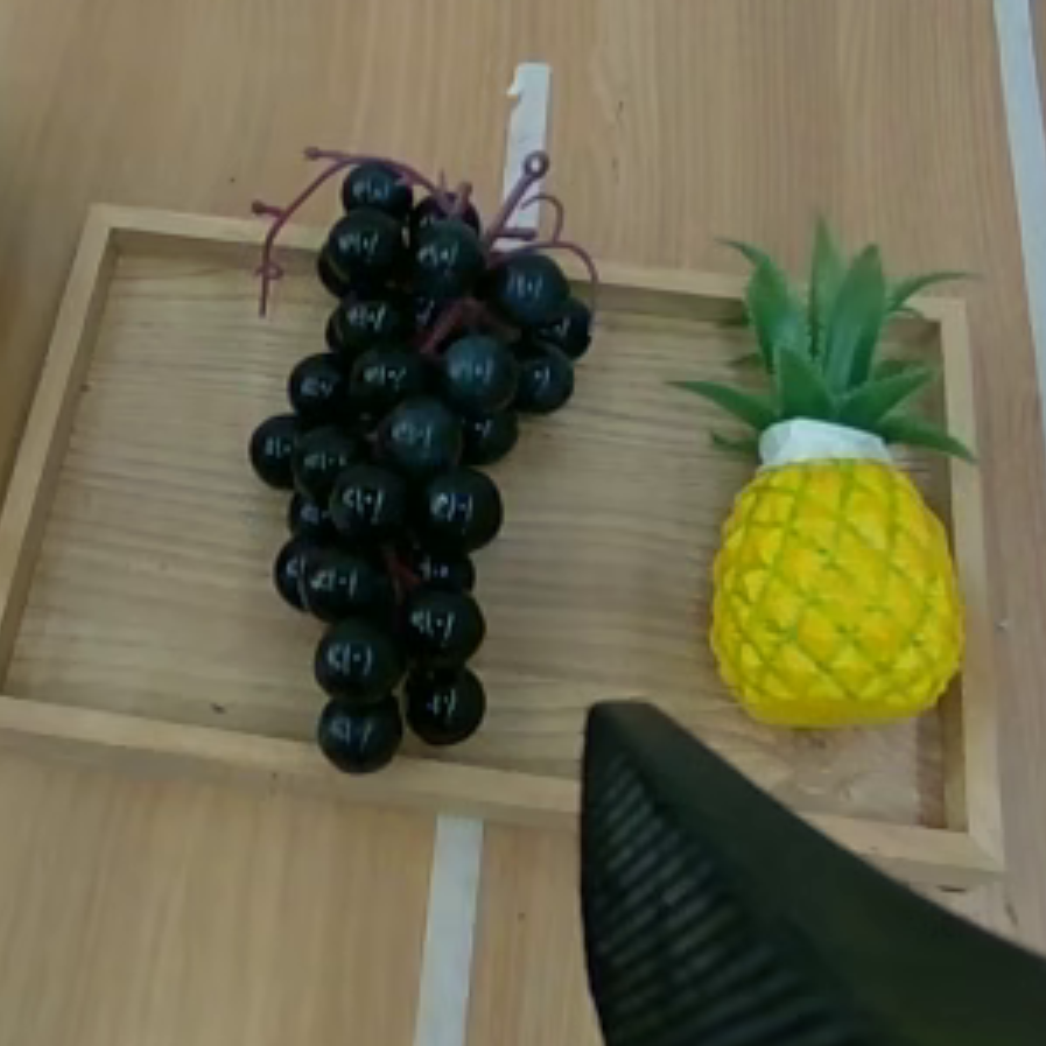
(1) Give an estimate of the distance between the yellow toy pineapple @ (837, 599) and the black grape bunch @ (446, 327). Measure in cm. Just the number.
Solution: 12.3
